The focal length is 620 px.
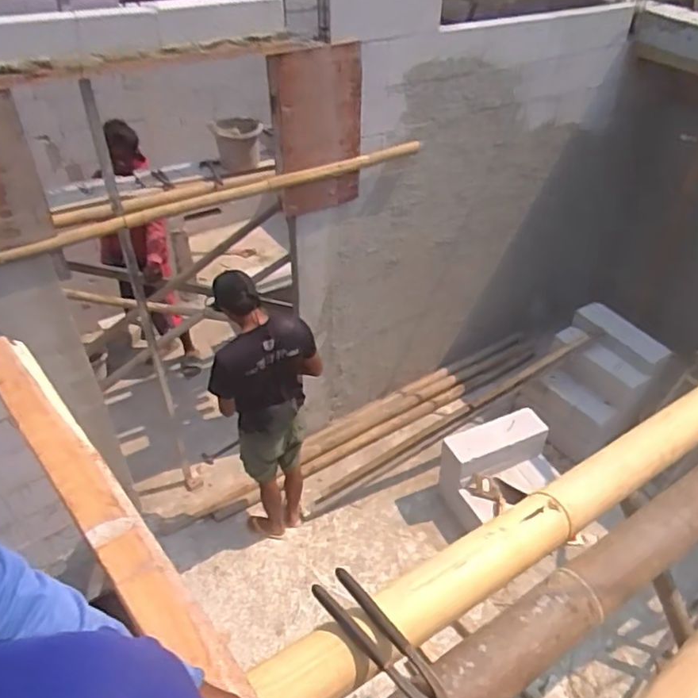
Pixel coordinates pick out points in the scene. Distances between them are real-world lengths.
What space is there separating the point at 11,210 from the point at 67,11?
657 millimetres

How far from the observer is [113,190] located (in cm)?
258.8

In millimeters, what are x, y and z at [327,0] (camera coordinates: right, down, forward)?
(-73, -1299, 2435)

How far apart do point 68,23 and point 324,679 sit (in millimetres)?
2261

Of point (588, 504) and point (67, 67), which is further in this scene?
point (67, 67)

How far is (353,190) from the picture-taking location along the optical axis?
113.30 inches

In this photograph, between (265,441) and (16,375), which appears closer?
(16,375)

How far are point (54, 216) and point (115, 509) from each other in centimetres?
209.9

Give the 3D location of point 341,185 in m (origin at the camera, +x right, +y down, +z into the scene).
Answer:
(-0.026, -0.732, 2.871)

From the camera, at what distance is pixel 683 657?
693mm

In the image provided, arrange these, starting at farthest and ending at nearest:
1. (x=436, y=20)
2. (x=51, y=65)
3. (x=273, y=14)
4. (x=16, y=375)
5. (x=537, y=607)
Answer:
(x=436, y=20), (x=273, y=14), (x=51, y=65), (x=16, y=375), (x=537, y=607)

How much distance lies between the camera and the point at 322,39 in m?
2.481

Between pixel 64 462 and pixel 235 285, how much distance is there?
1.793 meters

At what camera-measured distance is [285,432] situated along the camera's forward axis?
263.1 cm

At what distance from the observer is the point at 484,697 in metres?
0.637

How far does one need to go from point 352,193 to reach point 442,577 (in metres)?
2.366

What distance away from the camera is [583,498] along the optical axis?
0.842 m

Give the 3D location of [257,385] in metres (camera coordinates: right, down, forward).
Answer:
(-0.363, 0.152, 2.515)

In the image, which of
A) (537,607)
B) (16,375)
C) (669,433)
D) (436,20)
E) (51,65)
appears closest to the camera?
(537,607)

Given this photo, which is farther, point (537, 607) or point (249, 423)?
point (249, 423)

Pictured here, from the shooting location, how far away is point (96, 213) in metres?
2.553

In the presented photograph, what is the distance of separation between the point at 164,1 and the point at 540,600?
253.0cm

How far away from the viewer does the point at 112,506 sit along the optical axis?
0.696 m
